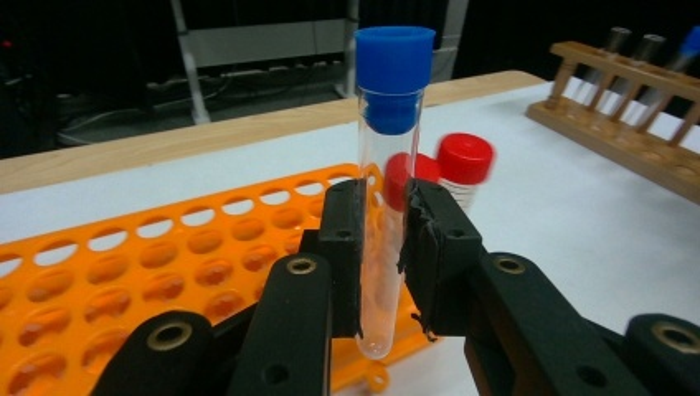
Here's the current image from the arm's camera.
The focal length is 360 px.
The distance between the lens and point (192, 301) is 15.9cm.
The actual distance between point (595, 18) and the blue-capped tube at (388, 165) is close to 122.8cm.
From the lens, the blue-capped tube at (388, 165) is about 7.2cm away.
Seen from the camera, point (657, 180) lies at a depth of 33.6cm.
